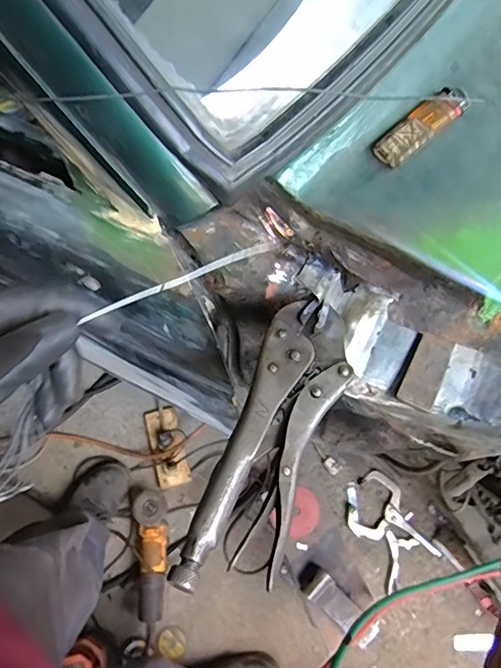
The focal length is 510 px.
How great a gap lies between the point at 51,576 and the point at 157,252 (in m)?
0.487

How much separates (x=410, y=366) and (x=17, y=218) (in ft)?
1.187

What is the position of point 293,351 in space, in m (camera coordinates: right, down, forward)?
(0.029, 0.012, 0.350)

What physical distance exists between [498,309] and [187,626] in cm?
113.5

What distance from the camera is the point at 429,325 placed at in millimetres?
366

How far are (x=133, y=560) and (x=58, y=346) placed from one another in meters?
1.118

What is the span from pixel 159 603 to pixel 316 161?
1.124 meters

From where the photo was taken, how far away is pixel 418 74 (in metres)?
0.376

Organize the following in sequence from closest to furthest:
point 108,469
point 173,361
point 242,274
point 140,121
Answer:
point 140,121
point 242,274
point 173,361
point 108,469

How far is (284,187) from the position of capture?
36.1cm

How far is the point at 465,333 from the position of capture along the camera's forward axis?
36.7 cm

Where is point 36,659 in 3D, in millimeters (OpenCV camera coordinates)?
(-205, 312, 488)

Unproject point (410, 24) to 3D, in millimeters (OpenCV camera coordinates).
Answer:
(117, -227, 372)

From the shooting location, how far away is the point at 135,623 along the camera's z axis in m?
1.238

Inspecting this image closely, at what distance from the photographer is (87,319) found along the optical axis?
32.3 centimetres

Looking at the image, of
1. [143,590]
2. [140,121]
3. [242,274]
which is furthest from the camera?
[143,590]

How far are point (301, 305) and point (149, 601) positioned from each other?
1.023 meters

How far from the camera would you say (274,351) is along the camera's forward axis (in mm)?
348

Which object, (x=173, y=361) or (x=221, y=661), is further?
(x=221, y=661)

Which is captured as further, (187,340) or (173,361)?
(173,361)

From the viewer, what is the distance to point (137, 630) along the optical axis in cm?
123.5

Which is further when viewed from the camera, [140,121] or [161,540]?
[161,540]

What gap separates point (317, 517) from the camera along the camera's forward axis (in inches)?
41.63
